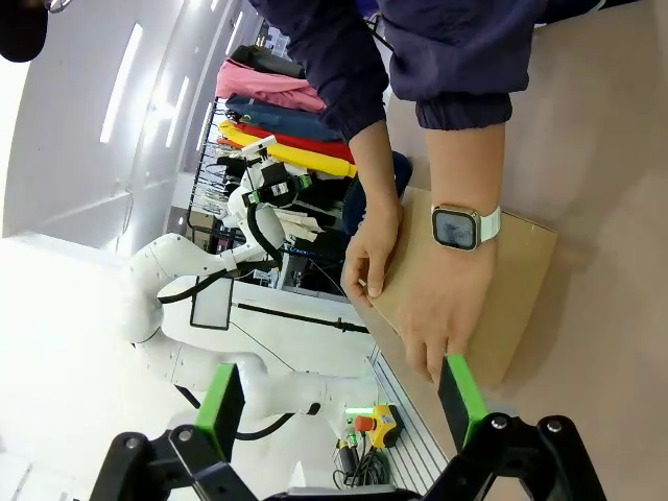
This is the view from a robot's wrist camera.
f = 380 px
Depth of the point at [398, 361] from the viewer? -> 25.3 inches
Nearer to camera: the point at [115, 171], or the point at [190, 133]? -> the point at [115, 171]
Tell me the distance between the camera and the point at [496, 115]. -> 10.7 inches
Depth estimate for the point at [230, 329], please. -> 46.5 inches
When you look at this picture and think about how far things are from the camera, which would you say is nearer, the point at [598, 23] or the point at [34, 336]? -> the point at [598, 23]
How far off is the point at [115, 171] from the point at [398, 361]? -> 146.1 inches
